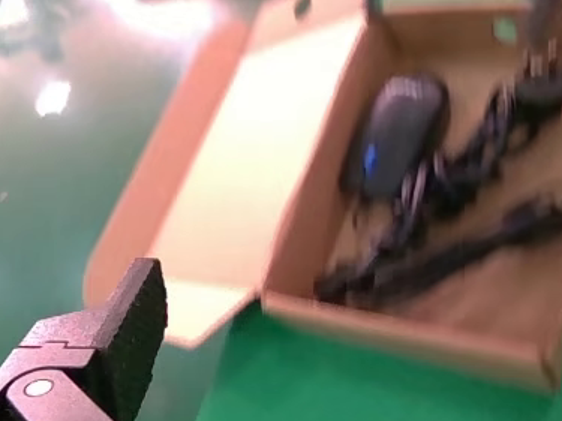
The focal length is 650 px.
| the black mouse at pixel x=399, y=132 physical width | 5.3cm. |
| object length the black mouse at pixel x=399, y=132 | 10.0cm. |
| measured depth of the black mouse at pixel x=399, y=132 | 45.2cm. |
